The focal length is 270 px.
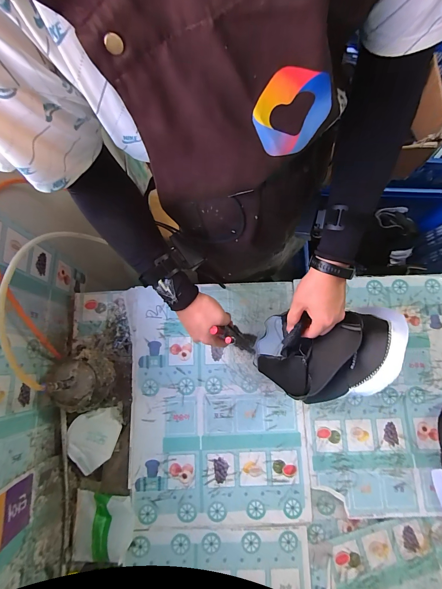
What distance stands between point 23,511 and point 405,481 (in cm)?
77.9

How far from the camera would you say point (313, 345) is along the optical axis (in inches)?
19.75

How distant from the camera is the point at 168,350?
2.156 feet

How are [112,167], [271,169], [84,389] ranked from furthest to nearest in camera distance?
[84,389]
[112,167]
[271,169]

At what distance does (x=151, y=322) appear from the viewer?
0.672 m

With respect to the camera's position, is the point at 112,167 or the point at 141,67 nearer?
the point at 141,67

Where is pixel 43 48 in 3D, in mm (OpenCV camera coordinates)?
(-127, -177, 196)

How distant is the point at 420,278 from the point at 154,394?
0.726 meters

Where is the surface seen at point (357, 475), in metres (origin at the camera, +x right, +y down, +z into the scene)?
(0.303, 0.402, 0.606)

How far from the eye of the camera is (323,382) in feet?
1.563

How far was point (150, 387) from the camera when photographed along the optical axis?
2.093ft

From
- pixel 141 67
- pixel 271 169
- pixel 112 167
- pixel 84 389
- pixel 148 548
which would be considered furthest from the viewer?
pixel 148 548

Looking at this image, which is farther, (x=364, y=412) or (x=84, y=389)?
(x=364, y=412)

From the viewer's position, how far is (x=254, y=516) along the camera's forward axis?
0.590 meters

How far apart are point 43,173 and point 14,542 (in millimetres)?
617

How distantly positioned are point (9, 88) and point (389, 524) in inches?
36.68

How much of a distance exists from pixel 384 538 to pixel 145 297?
2.498 feet

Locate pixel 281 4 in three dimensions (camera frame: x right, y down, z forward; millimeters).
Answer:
(41, -196, 184)

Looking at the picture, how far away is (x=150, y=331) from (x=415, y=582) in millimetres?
789

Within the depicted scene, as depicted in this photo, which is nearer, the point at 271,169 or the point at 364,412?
the point at 271,169

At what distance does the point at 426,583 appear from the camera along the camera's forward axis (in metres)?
0.579

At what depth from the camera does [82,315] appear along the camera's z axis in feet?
2.197

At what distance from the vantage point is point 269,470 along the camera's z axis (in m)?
0.606
